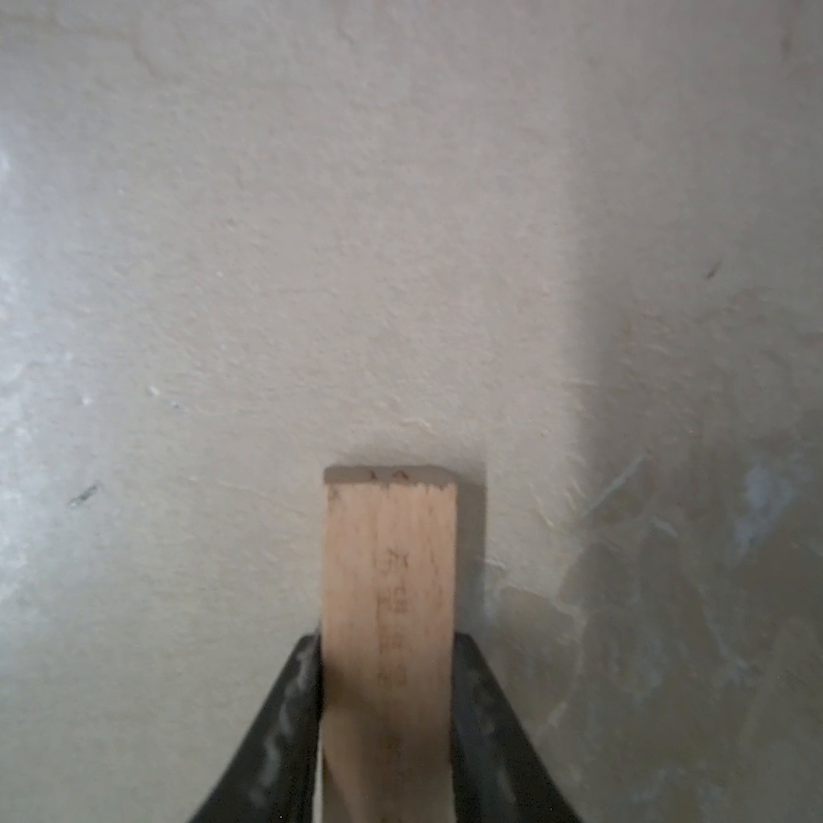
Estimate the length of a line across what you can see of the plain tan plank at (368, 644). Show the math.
Physical size ≈ 2.3 cm
Opposite edges: (322, 644), (451, 645)
Apparent size = √((451 - 322)² + (645 - 644)²) = 129 px
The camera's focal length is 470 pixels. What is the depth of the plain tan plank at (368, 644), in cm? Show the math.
Depth = focal length × physical size / apparent size = 470 × 2.3 / 129 = 8.4 cm
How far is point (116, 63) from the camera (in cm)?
8.6
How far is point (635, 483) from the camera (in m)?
0.106
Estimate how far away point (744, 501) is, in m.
0.110
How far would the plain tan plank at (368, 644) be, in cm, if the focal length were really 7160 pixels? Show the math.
Depth = focal length × physical size / apparent size = 7160 × 2.3 / 129 = 127.7 cm
